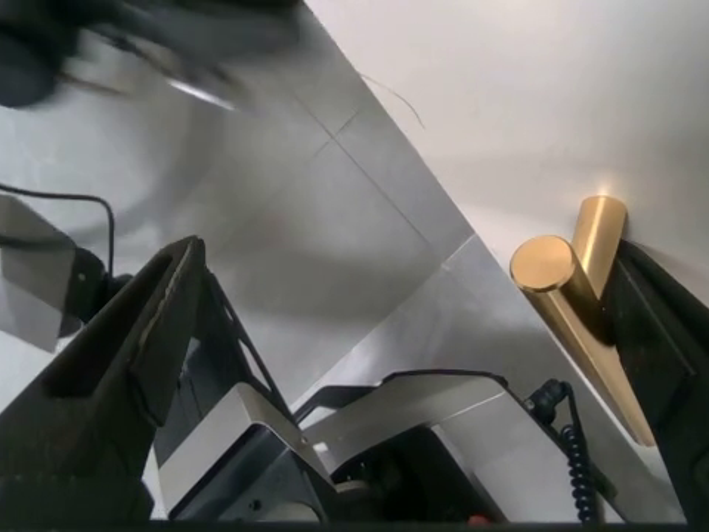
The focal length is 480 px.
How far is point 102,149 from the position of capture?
1.930 ft

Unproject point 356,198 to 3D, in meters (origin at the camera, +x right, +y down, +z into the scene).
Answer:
(0.003, -0.105, 0.752)

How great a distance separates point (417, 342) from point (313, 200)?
37.7 centimetres

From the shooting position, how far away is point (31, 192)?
0.60m

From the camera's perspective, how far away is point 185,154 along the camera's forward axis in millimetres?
612

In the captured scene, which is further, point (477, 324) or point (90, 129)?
point (477, 324)

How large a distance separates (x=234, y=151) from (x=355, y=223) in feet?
0.79

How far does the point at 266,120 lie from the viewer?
0.61m

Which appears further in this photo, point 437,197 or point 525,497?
point 437,197

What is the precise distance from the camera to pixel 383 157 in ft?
2.35

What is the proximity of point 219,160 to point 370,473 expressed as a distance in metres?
0.43

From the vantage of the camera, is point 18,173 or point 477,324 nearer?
point 18,173

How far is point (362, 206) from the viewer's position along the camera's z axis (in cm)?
76.9

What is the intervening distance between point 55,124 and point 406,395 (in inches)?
20.70

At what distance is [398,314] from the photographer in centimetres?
98.9

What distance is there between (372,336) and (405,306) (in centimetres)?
9.5

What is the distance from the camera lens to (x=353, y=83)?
619mm

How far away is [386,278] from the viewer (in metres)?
0.91

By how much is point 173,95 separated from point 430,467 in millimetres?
520

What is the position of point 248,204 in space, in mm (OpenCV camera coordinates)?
(-153, -89, 697)

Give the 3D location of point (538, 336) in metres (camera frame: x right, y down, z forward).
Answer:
(0.304, 0.116, 0.791)
